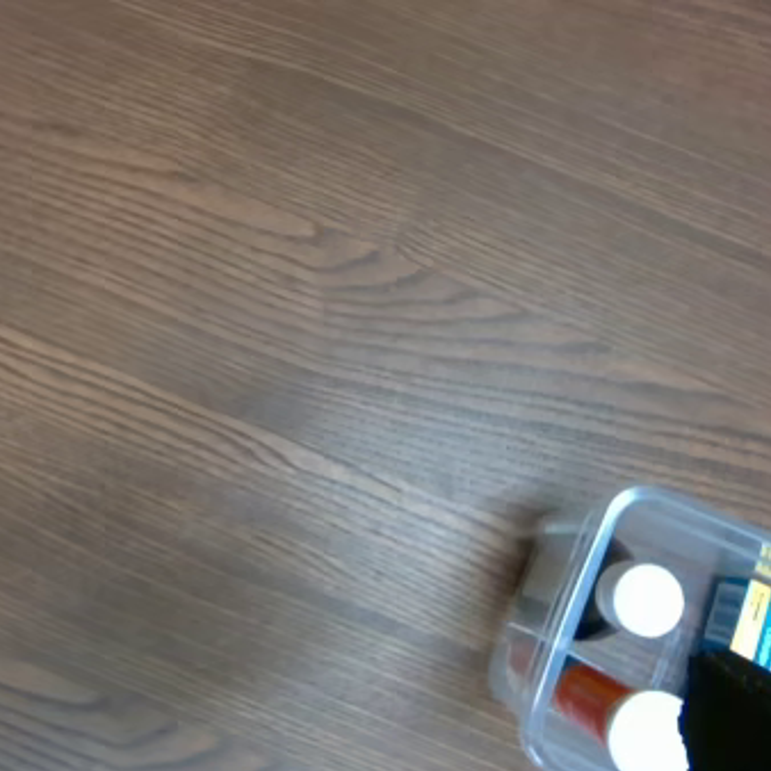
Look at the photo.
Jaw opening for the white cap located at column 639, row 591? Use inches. approximately 1.3 inches
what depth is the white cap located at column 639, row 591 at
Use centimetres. approximately 30.2 centimetres
